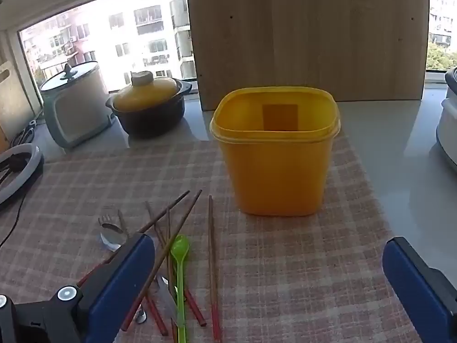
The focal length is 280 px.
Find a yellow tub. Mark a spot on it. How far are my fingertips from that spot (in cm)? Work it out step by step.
Where the fingertips would meet: pixel (268, 230), depth ≈ 12.9 cm
Yellow tub: pixel (275, 134), depth ≈ 28.0 cm
Ahead = object depth - fingertip depth = 28.0 - 12.9 = 15.1 cm
Right of the fingertips ≈ 0.9 cm
Down from the fingertips ≈ -5.4 cm
Total distance = √(ahead² + right² + down²) = √(15.1² + 0.9² + (-5.4)²) = 16.1 cm
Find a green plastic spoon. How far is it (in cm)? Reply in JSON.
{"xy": [179, 250], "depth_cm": 32.0}
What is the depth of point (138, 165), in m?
0.48
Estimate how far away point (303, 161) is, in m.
0.30
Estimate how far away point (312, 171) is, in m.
0.31
